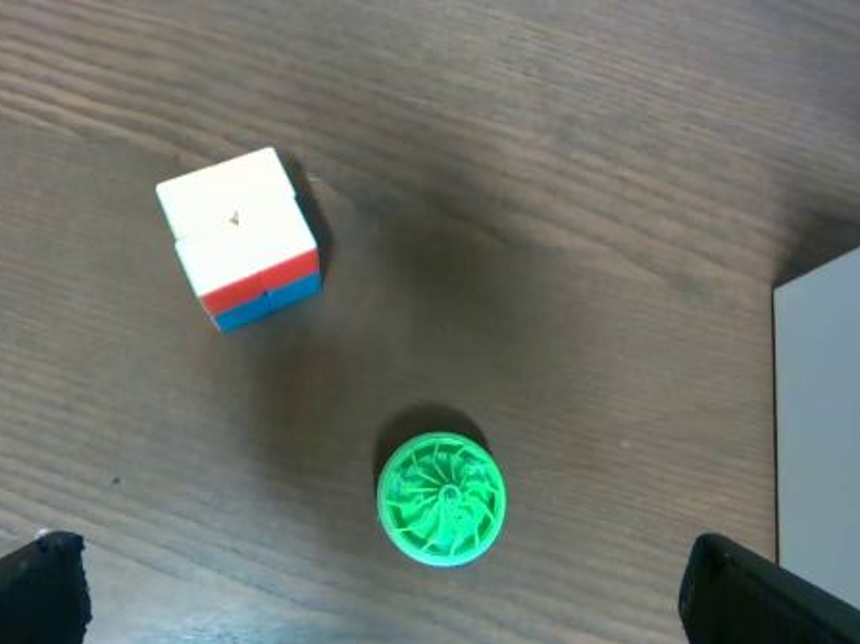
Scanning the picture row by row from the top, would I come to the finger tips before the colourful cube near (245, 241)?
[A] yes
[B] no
B
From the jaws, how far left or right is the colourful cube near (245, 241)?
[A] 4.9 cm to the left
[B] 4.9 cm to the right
A
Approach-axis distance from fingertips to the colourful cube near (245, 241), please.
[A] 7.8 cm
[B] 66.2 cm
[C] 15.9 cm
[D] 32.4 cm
C
